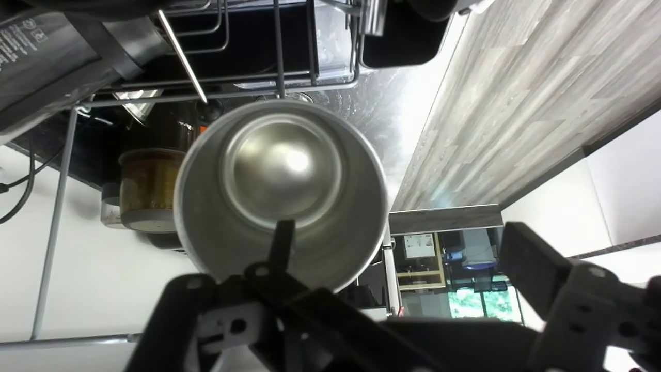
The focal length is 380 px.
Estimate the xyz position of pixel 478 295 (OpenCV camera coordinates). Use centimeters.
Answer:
(199.2, 144.8, 510.8)

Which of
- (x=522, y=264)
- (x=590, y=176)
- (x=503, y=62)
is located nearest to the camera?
(x=522, y=264)

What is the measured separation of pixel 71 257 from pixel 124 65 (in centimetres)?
45.7

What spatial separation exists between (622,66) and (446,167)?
1.69 meters

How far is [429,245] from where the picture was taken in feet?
17.42

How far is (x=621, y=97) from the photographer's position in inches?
106.68

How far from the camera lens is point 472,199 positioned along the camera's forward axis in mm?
5050

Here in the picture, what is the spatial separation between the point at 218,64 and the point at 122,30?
0.09 meters

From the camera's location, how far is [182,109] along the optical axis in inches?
21.51

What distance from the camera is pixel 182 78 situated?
0.31 metres

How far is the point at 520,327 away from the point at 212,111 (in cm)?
27.8

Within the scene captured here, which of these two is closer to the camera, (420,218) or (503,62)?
(503,62)

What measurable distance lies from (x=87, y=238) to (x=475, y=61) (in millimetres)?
2154

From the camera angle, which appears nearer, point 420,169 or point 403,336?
point 403,336

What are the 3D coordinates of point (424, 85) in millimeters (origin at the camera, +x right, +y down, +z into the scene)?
(156, -170, 631)

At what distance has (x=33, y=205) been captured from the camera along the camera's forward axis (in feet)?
1.70

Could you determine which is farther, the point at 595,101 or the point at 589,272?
the point at 595,101

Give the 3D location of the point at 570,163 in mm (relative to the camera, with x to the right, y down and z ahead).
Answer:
(2364, -239, 3734)

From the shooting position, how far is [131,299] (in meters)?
0.71

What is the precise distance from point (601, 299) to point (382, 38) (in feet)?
0.79

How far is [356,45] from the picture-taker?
0.28 metres

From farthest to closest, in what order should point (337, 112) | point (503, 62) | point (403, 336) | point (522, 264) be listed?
point (503, 62)
point (337, 112)
point (522, 264)
point (403, 336)

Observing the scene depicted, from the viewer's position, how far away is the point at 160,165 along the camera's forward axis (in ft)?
1.70
